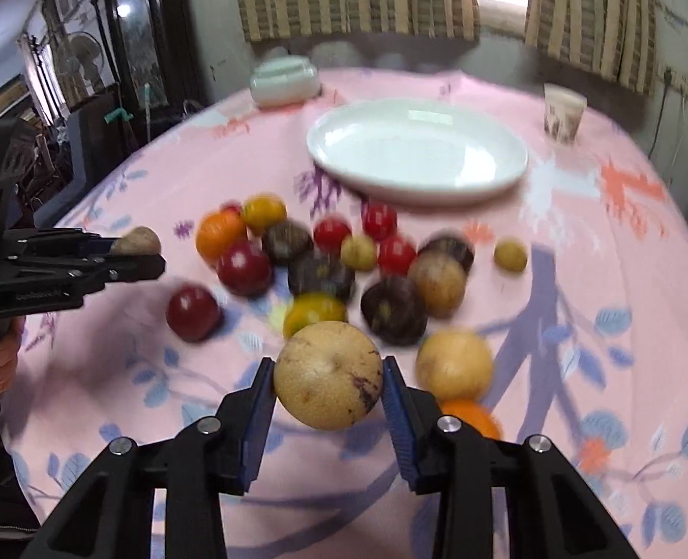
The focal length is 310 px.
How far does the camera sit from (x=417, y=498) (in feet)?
0.42

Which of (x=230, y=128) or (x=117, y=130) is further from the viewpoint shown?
(x=117, y=130)

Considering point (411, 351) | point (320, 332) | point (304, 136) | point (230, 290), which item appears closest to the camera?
point (320, 332)

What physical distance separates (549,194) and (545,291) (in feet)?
0.47

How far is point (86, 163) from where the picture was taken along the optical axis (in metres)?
1.32

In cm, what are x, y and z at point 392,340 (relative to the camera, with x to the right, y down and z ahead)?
(2.9, 3.6, 18.2)

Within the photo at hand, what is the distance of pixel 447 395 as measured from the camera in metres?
0.14

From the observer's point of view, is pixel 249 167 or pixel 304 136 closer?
pixel 249 167

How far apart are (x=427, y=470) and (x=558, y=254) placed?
24.0cm

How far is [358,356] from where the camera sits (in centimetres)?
10.6

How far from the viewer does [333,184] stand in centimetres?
29.6

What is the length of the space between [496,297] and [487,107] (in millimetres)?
407

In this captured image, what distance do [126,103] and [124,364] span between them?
186.0 centimetres

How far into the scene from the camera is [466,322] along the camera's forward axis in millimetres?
195

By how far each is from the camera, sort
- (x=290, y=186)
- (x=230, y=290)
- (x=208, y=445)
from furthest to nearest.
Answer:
(x=290, y=186) → (x=230, y=290) → (x=208, y=445)

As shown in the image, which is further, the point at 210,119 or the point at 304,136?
the point at 210,119

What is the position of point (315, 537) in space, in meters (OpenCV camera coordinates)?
(-0.013, 0.128, 0.116)

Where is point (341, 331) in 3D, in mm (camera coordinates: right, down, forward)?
(-1, 19, 113)

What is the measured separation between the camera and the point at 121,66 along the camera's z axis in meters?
1.10

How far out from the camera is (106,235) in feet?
1.00

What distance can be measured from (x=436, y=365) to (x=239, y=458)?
115 mm

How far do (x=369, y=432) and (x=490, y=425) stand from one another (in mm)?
65

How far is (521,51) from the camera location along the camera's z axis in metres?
0.69
